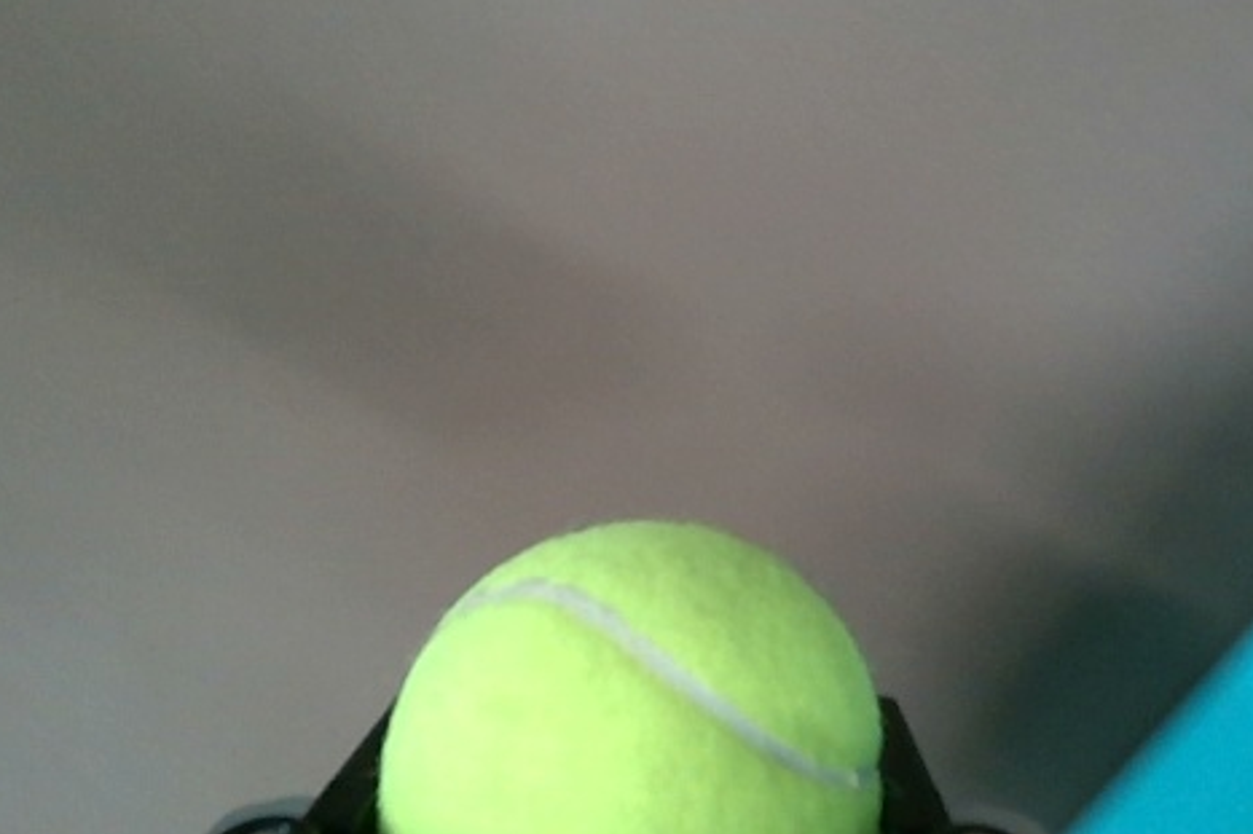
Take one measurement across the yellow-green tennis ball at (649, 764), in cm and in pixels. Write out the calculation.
True span ≈ 6.3 cm
Edges: (382, 764), (876, 764)
Apparent span = 876 − 382 = 494 px
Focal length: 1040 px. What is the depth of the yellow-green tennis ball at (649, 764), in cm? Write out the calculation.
Depth = focal length × true span / apparent span = 1040 × 6.3 / 494 = 13.3 cm
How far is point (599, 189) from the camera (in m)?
0.293
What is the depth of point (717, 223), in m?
0.291
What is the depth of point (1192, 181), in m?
0.269
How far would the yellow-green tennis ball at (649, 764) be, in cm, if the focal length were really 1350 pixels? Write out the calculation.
Depth = focal length × true span / apparent span = 1350 × 6.3 / 494 = 17.2 cm
